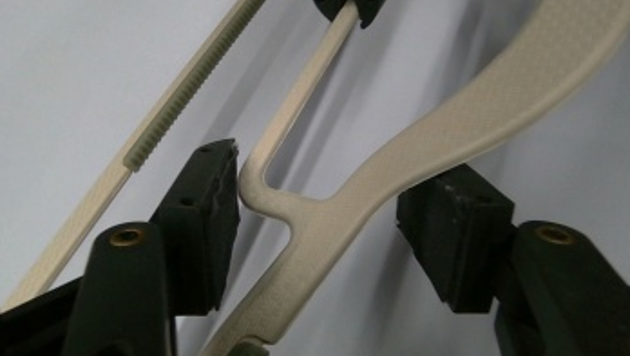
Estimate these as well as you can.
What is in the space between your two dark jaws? Part of the beige, branching object
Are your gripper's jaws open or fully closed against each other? Your jaws are open, with a gap between them.
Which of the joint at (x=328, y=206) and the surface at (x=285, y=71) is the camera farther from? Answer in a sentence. The more distant is the surface at (x=285, y=71).
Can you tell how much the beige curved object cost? No, the photo doesn't show what the beige curved object cost.
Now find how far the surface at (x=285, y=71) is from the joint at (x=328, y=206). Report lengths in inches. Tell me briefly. 4.6 inches or so.
